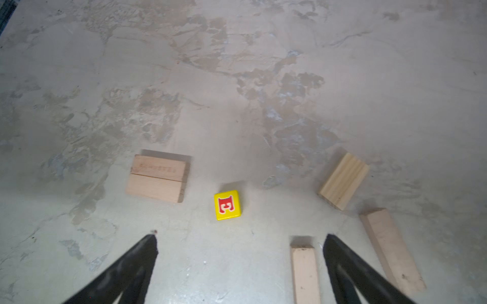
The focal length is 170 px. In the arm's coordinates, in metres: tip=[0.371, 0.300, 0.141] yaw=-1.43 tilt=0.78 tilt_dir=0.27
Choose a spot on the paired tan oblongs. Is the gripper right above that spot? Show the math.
Paired tan oblongs: pixel (157, 177)
Where the gripper would land: (251, 225)
Error right in the picture ≈ -0.119 m
Error up in the picture ≈ 0.055 m
Picture right, in the arm's axes = (cos(yaw), sin(yaw)) = (cos(-1.43), sin(-1.43)) = (0.140, -0.990)
Picture up, in the arm's axes = (-sin(yaw), cos(yaw)) = (0.990, 0.140)
Move = error right × picture right + error up × picture up = -0.119 × (0.140, -0.990) + 0.055 × (0.990, 0.140) = (0.038, 0.126) m
Goal = tip + move = (0.371, 0.300) + (0.038, 0.126) = (0.409, 0.426) m
Length of the move = √(0.038² + 0.126²) = 0.132 m
Lined up (within 0.02 m)? 0.132 ≥ 0.02, so no
